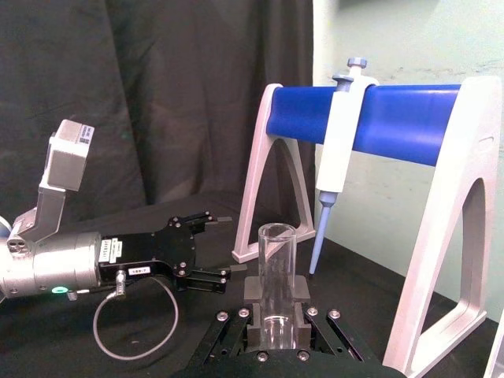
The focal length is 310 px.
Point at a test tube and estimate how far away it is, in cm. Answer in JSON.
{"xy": [270, 255], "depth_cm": 14.0}
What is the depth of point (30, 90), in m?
0.565
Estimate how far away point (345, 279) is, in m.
0.466
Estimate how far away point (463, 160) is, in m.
0.238
